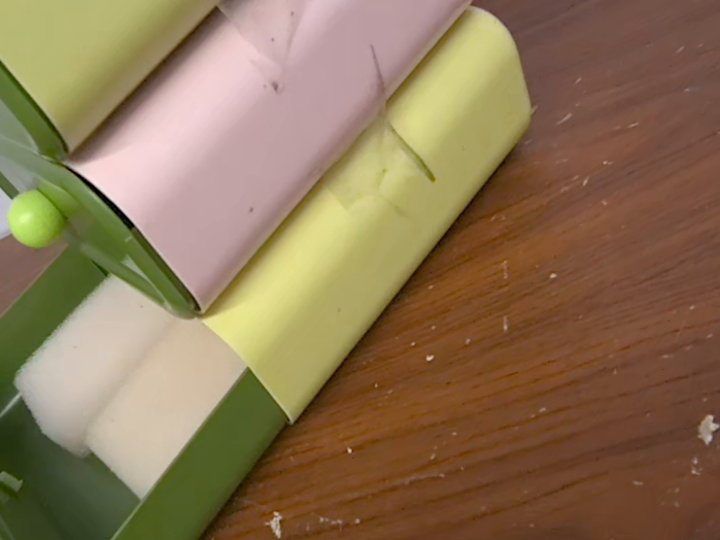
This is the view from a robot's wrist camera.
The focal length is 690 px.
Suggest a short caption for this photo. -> Colorful mini drawers on a wooden table
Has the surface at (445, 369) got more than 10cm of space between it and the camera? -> Yes.
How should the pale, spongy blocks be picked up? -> Gently, with a light squeeze
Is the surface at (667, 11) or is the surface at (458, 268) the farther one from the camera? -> My answer is the surface at (667, 11).
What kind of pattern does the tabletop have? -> The tabletop has a streaky brown wood grain pattern.
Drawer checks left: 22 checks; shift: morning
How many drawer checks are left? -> There are 22 checks left.
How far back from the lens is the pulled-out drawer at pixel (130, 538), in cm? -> I'd estimate 26.2cm.
